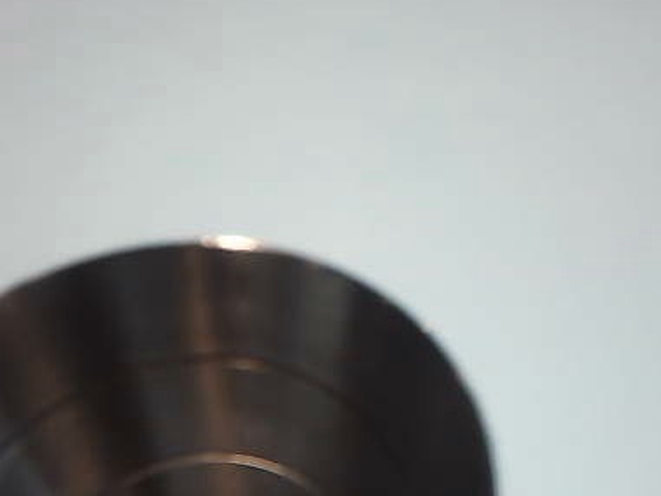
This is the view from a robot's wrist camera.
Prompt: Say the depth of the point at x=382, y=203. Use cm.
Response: about 27.1 centimeters

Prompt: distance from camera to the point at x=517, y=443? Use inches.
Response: about 7.9 inches

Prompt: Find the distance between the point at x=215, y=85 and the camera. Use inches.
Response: about 12.8 inches

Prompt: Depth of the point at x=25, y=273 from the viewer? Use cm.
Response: about 24.9 centimeters

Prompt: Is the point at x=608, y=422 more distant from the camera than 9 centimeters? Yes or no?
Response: yes

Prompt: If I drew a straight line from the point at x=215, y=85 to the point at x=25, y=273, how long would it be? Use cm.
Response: about 11.7 centimeters

